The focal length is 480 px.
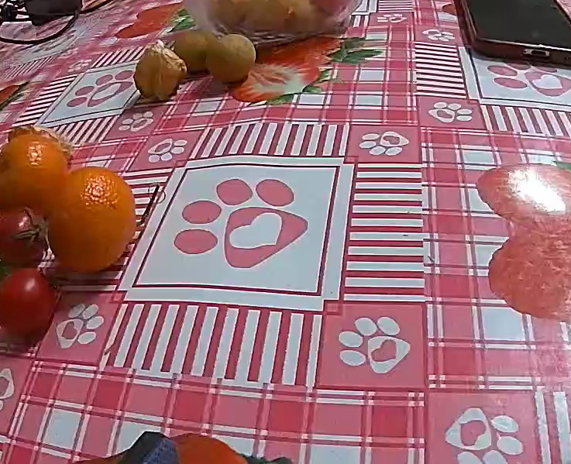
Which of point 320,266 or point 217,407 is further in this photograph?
point 320,266

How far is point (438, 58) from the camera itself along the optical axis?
0.793ft

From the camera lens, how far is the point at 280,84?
0.236 metres

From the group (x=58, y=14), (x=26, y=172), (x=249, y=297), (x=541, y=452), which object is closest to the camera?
(x=541, y=452)

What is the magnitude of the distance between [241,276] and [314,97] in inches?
4.30

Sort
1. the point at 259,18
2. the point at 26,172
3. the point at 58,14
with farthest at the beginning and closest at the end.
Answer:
the point at 58,14 → the point at 259,18 → the point at 26,172

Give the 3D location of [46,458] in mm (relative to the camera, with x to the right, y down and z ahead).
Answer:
(-73, 61, 116)

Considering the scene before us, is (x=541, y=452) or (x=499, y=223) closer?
(x=541, y=452)

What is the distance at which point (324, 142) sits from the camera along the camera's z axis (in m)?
0.195

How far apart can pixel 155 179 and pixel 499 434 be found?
0.526 feet

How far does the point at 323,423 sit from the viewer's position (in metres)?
0.113

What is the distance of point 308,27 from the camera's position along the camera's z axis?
264mm

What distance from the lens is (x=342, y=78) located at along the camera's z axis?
23.3 centimetres

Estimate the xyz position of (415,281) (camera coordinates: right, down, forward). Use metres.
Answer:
(0.039, 0.015, 0.139)

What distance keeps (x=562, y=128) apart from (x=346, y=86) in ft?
0.341

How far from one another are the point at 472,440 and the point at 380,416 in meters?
0.024

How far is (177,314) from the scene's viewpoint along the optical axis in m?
0.144

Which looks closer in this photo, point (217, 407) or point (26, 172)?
point (217, 407)

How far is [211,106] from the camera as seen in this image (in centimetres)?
23.4

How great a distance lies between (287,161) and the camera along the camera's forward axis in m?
0.189

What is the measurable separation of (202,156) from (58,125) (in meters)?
0.118

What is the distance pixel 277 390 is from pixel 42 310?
0.084 m

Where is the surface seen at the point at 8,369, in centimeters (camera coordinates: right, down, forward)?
(-9.8, 4.2, 14.1)
